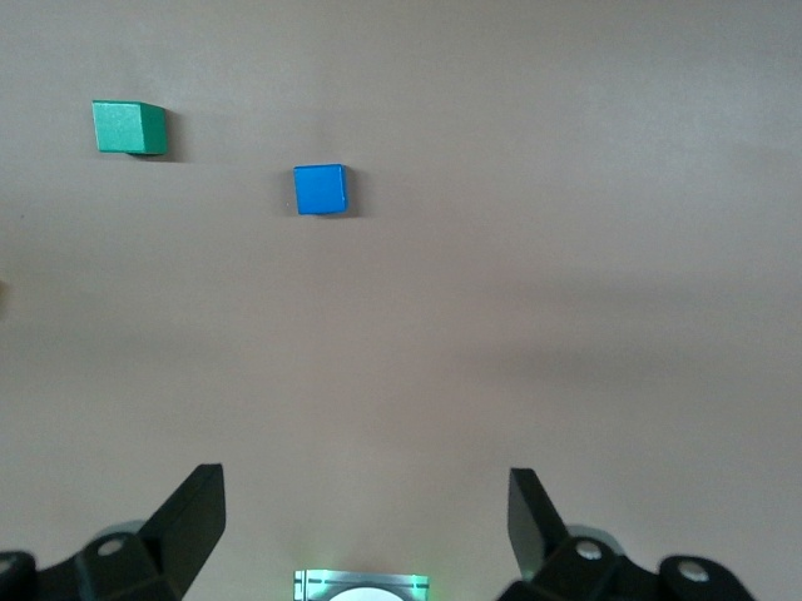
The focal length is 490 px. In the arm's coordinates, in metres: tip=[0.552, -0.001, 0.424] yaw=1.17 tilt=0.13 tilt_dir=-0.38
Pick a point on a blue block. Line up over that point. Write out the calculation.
Blue block: at (321, 193)
Spot straight below the gripper: (390, 265)
Offset right in the picture ≈ -0.071 m
Offset up in the picture ≈ 0.086 m
Picture right, in the arm's axes = (cos(yaw), sin(yaw)) = (cos(1.17), sin(1.17)) = (0.390, 0.921)
Picture up, in the arm's axes = (-sin(yaw), cos(yaw)) = (-0.921, 0.390)
Move = offset right × picture right + offset up × picture up = -0.071 × (0.390, 0.921) + 0.086 × (-0.921, 0.390) = (-0.107, -0.032) m
Target = tip + move = (0.552, -0.001) + (-0.107, -0.032) = (0.445, -0.033) m
Distance to move = √((-0.107)² + (-0.032)²) = 0.112 m
Already lined up (within 0.02 m)? 0.112 ≥ 0.02, so no
